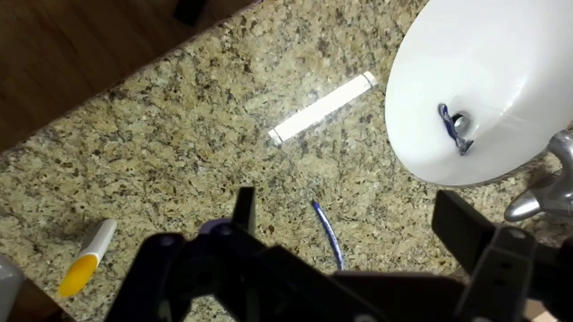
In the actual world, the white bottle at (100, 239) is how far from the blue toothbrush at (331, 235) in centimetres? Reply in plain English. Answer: I get 31.7 centimeters.
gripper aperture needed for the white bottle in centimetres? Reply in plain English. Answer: It's about 2.5 centimeters across.
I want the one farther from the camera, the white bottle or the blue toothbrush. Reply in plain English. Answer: The blue toothbrush is farther.
